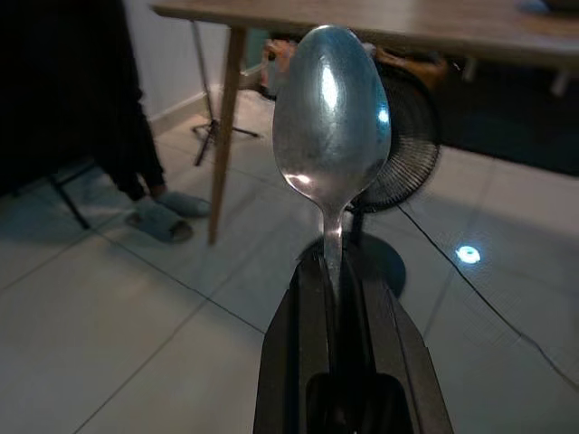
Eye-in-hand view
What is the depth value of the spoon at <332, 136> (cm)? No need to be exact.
11 cm
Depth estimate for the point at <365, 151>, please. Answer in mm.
114 mm
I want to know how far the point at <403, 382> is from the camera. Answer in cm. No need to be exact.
6 cm
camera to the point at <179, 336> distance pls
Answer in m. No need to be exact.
0.94 m
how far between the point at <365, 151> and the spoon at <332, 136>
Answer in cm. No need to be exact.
1 cm
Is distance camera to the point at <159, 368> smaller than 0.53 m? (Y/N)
N
